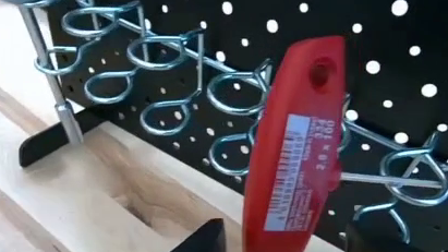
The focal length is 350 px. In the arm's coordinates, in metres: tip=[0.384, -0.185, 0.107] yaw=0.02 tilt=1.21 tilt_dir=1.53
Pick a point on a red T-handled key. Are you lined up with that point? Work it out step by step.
Red T-handled key: at (294, 174)
Where the gripper would land, going straight down: (288, 235)
Offset right in the image ≈ -0.003 m
Offset up in the image ≈ 0.004 m
Image right, in the arm's axes = (cos(yaw), sin(yaw)) = (cos(0.02), sin(0.02)) = (1.000, 0.020)
Image up, in the arm's axes = (-sin(yaw), cos(yaw)) = (-0.020, 1.000)
Move = offset right * image right + offset up * image up = -0.003 * (1.000, 0.020) + 0.004 * (-0.020, 1.000) = (-0.003, 0.004) m
Goal = tip + move = (0.384, -0.185) + (-0.003, 0.004) = (0.381, -0.181) m
Distance to move = sqrt((-0.003)^2 + 0.004^2) = 0.005 m
Lined up (within 0.02 m)? 0.005 < 0.02, so yes
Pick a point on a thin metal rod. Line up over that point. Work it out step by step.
Thin metal rod: at (430, 183)
Where the gripper would land, going straight down: (288, 235)
Offset right in the image ≈ 0.068 m
Offset up in the image ≈ 0.043 m
Image right, in the arm's axes = (cos(yaw), sin(yaw)) = (cos(0.02), sin(0.02)) = (1.000, 0.020)
Image up, in the arm's axes = (-sin(yaw), cos(yaw)) = (-0.020, 1.000)
Move = offset right * image right + offset up * image up = 0.068 * (1.000, 0.020) + 0.043 * (-0.020, 1.000) = (0.067, 0.044) m
Goal = tip + move = (0.384, -0.185) + (0.067, 0.044) = (0.451, -0.141) m
Distance to move = sqrt(0.067^2 + 0.044^2) = 0.080 m
Already lined up (within 0.02 m)? 0.080 >= 0.02, so no
